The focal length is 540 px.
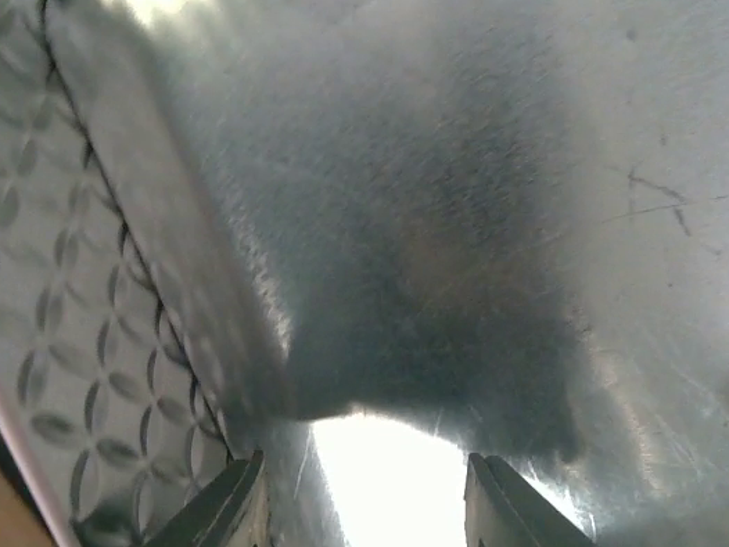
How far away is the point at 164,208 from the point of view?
0.105m

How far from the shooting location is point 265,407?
0.359 feet

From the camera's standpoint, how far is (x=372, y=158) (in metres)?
0.097

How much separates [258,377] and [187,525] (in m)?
0.045

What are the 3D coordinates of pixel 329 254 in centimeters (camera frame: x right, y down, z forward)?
(-0.7, -0.4, 10.1)

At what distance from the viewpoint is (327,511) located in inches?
4.42

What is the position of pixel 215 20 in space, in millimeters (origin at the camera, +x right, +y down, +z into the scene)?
(-28, -47, 101)

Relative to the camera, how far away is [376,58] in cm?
9.7

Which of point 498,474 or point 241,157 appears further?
point 241,157

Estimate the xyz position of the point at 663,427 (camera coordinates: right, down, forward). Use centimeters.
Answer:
(5.3, 2.8, 9.7)

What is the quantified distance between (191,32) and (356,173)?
0.041 m

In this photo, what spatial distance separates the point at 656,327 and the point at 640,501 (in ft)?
0.112

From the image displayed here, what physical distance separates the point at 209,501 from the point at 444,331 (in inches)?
1.98

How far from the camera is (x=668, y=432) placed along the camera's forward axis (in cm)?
9.7

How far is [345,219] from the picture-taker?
0.328 ft

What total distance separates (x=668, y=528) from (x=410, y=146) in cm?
8.5

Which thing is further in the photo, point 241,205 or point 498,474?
point 241,205

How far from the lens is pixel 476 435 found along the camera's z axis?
10.4 centimetres

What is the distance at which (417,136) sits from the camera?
0.096 metres

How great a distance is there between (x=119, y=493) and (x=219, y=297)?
0.133 ft
